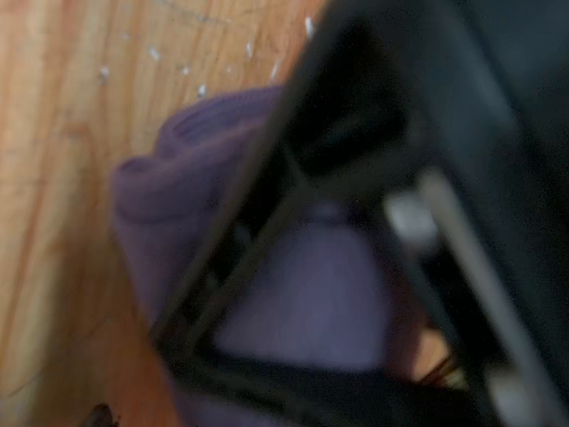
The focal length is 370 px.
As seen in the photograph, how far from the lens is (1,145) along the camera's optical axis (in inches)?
2.54

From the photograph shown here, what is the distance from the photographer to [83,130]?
0.242 ft

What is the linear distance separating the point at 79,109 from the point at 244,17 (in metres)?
0.046

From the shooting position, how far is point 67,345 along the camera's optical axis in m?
0.083

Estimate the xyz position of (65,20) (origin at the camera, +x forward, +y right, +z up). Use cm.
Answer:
(6.6, -4.3, 3.6)

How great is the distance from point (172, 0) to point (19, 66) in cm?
3.5

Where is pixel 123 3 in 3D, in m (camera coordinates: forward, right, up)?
(0.073, -0.034, 0.041)

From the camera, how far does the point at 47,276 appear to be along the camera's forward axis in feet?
0.250

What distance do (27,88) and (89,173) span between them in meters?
0.019

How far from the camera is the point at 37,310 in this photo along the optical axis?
7.6cm

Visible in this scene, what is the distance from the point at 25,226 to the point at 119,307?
30mm

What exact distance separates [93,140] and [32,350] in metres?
0.048

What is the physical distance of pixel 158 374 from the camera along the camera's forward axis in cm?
10.3

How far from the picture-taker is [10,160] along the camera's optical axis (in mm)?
66

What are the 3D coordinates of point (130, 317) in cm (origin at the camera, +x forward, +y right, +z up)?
(9.3, -4.1, -2.6)

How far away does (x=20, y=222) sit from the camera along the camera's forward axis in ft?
0.229

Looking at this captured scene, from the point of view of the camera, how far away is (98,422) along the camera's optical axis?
7.9 centimetres
